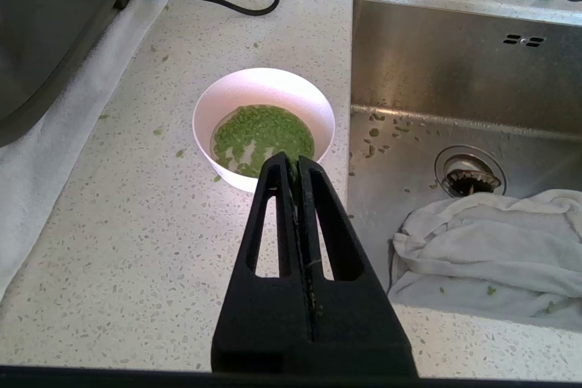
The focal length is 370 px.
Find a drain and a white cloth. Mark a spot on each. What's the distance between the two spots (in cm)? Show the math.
Drain: pixel (469, 172), depth ≈ 60.4 cm
White cloth: pixel (507, 258), depth ≈ 52.8 cm
Difference across the image ≈ 12.8 cm
Depth difference = 60.4 - 52.8 = 7.6 cm
Distance = sqrt(difference across the image^2 + depth difference^2) = sqrt(12.8^2 + 7.6^2) = 14.9 cm
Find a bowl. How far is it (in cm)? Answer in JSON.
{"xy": [254, 86], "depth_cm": 33.5}
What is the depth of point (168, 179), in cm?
33.7
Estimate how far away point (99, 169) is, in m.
0.341
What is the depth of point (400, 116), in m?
0.641
